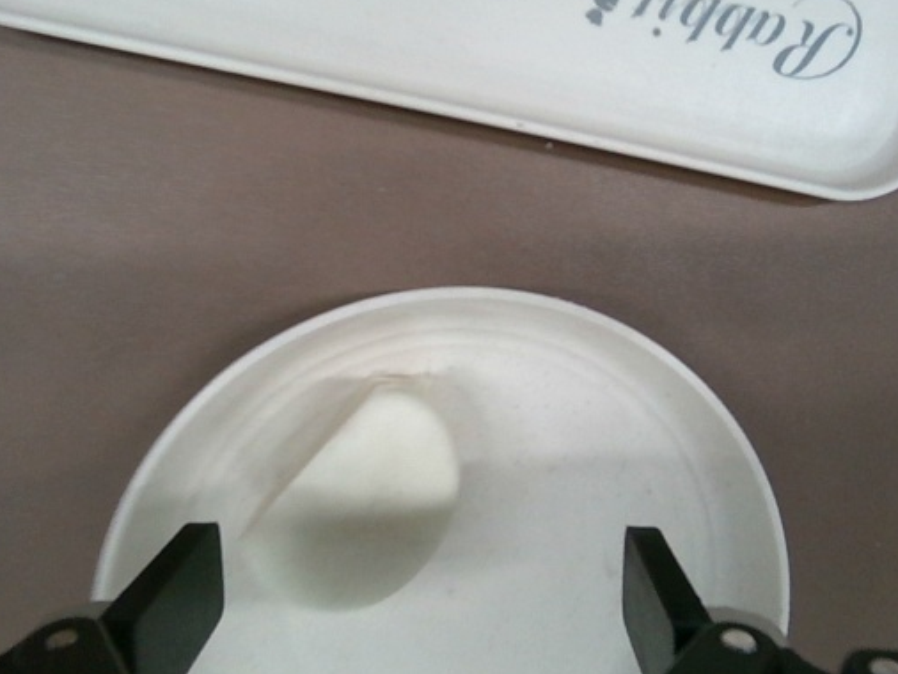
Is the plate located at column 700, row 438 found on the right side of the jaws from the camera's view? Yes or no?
Yes.
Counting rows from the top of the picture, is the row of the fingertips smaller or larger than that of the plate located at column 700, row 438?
The row number is larger for the fingertips.
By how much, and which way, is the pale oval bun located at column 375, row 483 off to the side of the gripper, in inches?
Looks like 0.6 inches left.
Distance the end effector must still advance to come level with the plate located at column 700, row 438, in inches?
1.4 inches in the pointing direction.
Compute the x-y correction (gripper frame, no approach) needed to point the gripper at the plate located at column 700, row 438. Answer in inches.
Move the gripper 3.1 inches right and 0.8 inches up.
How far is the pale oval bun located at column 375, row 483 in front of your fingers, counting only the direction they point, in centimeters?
I'd say 2.4 centimeters.
